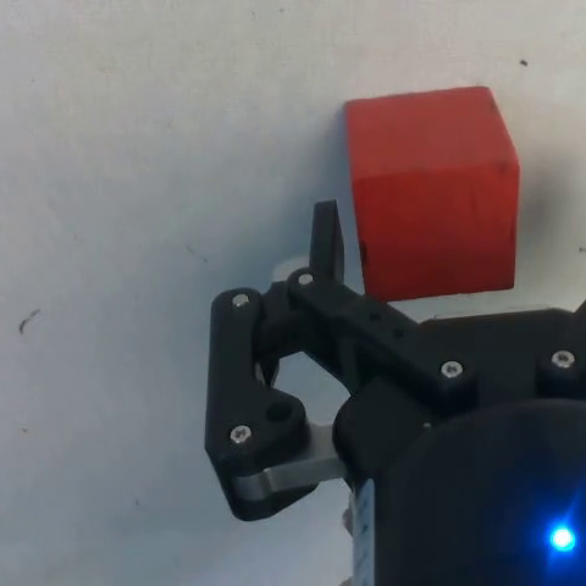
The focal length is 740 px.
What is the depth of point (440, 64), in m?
0.24
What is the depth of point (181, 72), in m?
0.24
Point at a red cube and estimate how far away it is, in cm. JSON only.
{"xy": [434, 191], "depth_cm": 21.1}
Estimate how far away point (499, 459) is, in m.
0.11
